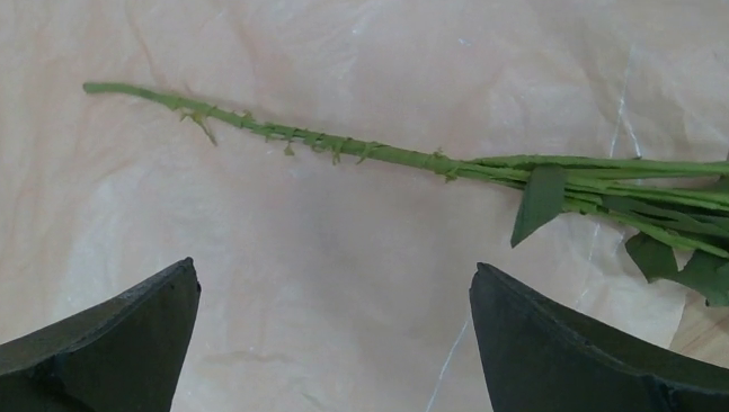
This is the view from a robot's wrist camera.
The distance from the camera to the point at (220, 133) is 0.230 metres.
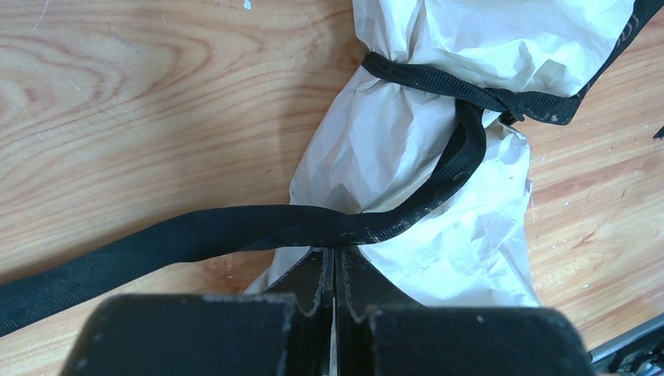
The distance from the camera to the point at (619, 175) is 0.249 metres.
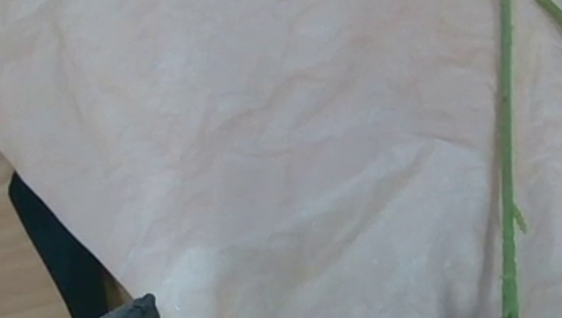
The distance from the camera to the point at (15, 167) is 0.336 metres.
